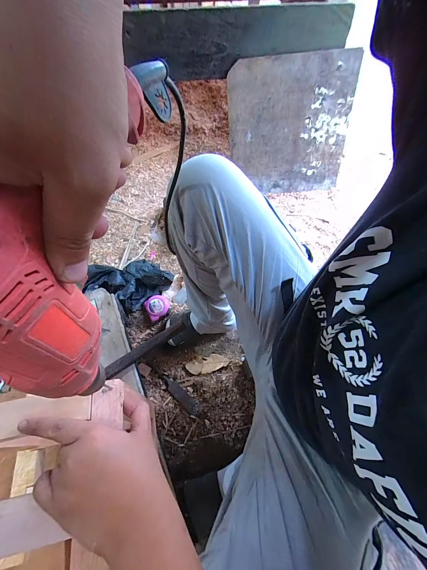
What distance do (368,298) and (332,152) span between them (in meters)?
1.123

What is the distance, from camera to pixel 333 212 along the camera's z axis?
3.560 feet

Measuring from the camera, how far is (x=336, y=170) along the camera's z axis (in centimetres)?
111.4

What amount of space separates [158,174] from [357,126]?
1000 millimetres

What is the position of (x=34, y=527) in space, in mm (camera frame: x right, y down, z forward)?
(-170, 230, 232)

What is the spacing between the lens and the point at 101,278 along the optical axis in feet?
2.799

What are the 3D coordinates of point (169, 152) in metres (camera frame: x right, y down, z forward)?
(-0.224, -0.671, 1.238)

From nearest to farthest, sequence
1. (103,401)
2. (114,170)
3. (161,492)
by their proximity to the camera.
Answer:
(114,170) < (161,492) < (103,401)

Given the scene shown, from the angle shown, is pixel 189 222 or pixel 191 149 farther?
pixel 191 149

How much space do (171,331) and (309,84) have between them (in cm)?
102.3

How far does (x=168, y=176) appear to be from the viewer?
1.227 meters

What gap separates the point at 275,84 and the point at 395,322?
1.058m

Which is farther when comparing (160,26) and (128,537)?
(160,26)

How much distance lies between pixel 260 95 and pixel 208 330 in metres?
0.886

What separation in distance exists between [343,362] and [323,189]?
1.140 meters

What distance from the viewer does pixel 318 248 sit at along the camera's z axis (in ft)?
3.167

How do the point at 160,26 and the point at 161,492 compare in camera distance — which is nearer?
the point at 161,492

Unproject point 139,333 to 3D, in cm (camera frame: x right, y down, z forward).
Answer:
(-24.8, 16.2, 81.5)

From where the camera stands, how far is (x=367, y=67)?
37.04 inches

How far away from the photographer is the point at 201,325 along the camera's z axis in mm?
717

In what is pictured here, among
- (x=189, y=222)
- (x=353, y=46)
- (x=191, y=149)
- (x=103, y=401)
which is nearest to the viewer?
(x=103, y=401)

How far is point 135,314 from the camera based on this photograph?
2.747 ft

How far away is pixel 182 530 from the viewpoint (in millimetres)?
217
